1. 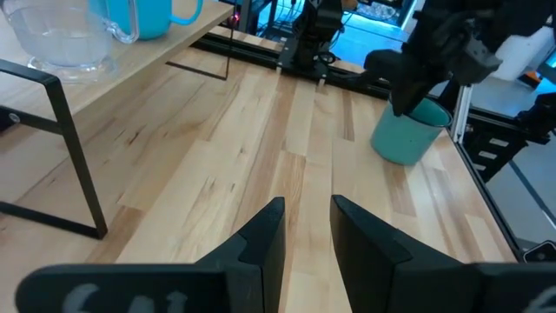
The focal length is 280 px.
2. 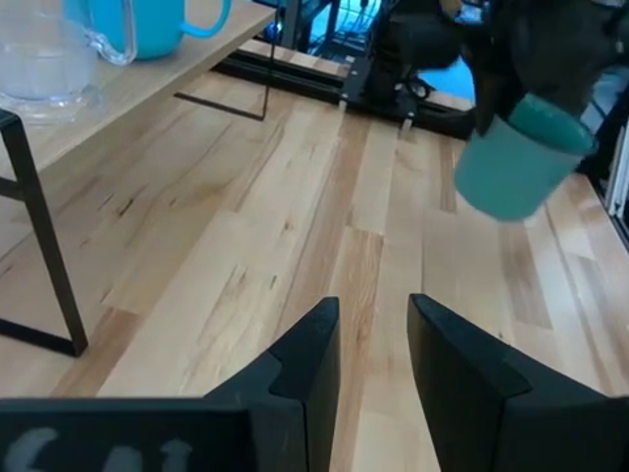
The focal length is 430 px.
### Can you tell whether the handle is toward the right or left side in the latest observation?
left

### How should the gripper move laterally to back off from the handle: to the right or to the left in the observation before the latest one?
right

